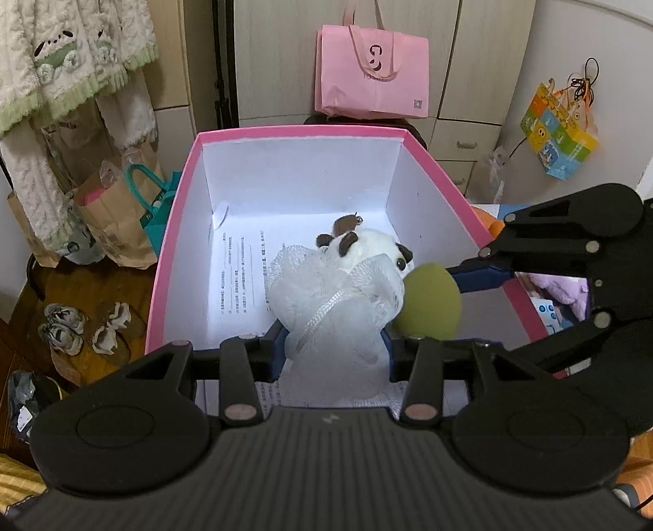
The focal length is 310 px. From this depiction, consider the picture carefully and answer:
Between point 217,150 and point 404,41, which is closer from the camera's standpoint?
point 217,150

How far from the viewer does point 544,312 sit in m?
0.255

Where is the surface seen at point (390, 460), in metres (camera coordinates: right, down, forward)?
(0.011, 0.034, 0.045)

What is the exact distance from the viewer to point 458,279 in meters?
0.160

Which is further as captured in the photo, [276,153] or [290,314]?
[276,153]

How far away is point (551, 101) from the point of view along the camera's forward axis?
2.196 ft

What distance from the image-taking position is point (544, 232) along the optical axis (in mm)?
134

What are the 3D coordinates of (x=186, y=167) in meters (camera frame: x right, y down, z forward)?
(-0.106, -0.073, 0.207)

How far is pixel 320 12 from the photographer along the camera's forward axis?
2.110ft

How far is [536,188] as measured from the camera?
0.940 metres

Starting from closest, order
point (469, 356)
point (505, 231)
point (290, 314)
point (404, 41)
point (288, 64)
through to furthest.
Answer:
point (469, 356), point (290, 314), point (505, 231), point (404, 41), point (288, 64)

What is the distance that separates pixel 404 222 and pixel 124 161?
0.884m

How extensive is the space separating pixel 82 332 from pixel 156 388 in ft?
3.860

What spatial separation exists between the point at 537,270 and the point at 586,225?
0.037m

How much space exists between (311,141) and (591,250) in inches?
9.72

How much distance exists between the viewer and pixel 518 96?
91.8cm

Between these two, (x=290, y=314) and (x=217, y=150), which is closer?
(x=290, y=314)

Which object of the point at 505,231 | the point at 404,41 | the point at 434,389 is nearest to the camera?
the point at 434,389

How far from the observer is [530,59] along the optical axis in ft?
2.569

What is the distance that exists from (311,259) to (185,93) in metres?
1.018

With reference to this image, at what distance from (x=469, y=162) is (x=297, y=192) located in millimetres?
1136

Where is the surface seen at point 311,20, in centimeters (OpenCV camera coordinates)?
(-4.4, -68.6, 66.1)

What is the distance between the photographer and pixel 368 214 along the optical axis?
35.1 cm
